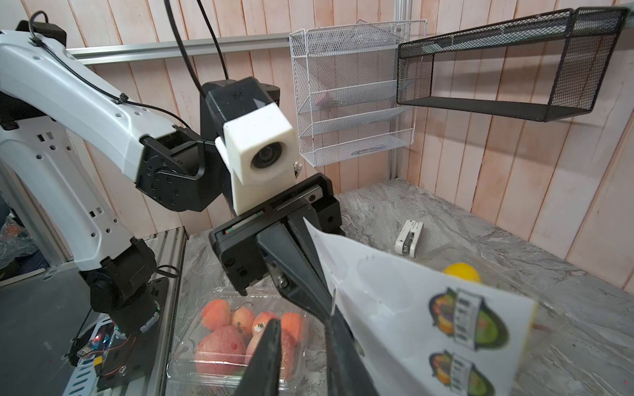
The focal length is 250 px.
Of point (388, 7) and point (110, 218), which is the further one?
point (388, 7)

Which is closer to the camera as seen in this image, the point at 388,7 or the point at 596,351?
the point at 596,351

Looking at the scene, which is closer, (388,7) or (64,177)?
(64,177)

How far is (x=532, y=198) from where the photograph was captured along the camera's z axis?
54.0cm

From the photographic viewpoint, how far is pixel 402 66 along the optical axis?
2.027 feet

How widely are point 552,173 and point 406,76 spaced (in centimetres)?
36.3

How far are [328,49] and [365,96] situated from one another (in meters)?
0.144

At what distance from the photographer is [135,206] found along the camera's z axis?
0.652m

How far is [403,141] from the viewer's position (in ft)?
2.426

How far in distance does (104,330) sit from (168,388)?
0.612 feet

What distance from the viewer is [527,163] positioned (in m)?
0.534

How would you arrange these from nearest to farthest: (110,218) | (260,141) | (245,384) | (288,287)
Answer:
1. (245,384)
2. (260,141)
3. (288,287)
4. (110,218)

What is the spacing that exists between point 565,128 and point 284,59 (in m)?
0.626

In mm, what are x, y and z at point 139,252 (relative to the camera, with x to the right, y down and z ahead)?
(-284, 81, 380)

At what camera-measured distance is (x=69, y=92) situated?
9.20 inches

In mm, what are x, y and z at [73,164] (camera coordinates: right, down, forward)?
(-324, -41, 310)

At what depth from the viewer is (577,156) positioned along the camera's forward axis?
0.462 metres

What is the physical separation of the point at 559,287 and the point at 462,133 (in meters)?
0.370

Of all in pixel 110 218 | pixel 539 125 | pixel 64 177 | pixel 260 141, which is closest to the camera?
pixel 260 141

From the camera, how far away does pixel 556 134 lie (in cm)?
48.2

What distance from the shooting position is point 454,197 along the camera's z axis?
71.5cm

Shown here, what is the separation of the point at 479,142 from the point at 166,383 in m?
0.770

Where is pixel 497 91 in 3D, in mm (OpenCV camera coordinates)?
(398, -221, 555)
